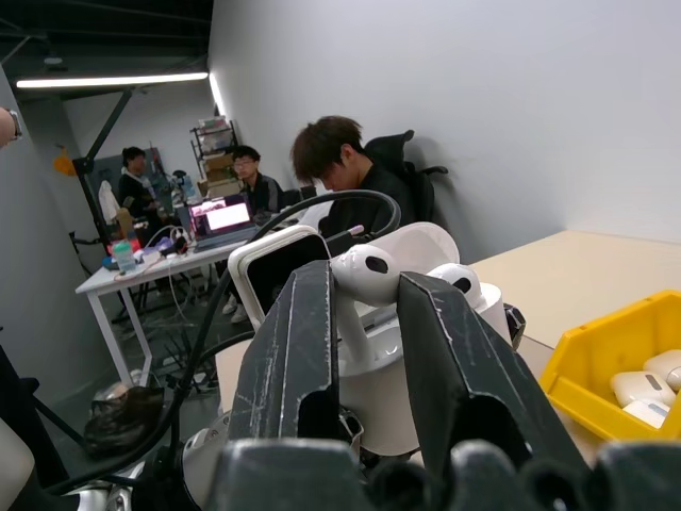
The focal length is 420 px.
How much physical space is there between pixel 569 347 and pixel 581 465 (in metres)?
0.364

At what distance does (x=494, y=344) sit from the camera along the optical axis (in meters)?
0.068

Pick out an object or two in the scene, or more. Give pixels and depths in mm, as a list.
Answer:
- earbud (367, 267): 99 mm

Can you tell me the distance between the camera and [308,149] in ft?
3.853

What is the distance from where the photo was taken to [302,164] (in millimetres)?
1196

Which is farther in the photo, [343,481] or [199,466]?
[199,466]

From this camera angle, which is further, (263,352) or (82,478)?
(82,478)

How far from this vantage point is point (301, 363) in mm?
61

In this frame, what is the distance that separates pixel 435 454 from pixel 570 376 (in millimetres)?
369

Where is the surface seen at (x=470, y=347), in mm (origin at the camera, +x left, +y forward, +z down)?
(-22, 66, 15)

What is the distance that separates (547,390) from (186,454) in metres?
0.304

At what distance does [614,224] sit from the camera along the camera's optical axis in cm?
78.6

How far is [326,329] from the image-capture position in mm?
67

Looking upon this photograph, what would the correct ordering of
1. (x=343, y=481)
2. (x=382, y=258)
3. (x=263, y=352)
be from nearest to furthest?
(x=343, y=481) < (x=263, y=352) < (x=382, y=258)

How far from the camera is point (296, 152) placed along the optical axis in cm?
120.7

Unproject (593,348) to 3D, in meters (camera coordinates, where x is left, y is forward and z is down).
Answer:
(-0.233, 0.375, 0.085)

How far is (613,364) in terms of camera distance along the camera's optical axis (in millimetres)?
383

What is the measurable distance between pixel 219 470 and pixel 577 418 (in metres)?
0.394
